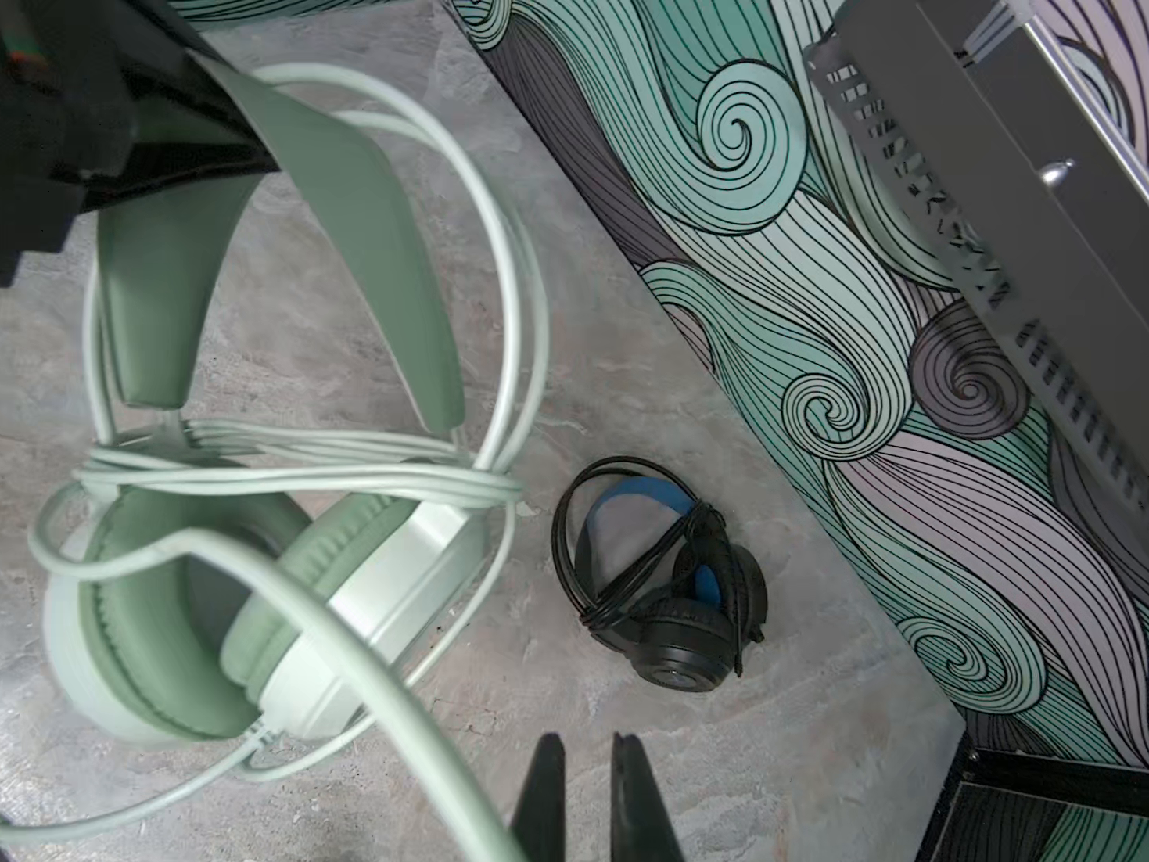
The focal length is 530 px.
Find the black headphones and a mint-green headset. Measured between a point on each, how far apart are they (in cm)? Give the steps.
Black headphones: at (683, 630), depth ~ 45.0 cm
Mint-green headset: at (177, 656), depth ~ 16.8 cm
Gap in the image plane ~ 22.6 cm
Depth gap = 45.0 - 16.8 = 28.2 cm
Distance = sqrt(gap in the image plane**2 + depth gap**2) = sqrt(22.6**2 + 28.2**2) = 36.1 cm
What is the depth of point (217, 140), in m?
0.18
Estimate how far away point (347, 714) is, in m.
0.17
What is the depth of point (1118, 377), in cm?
29.7
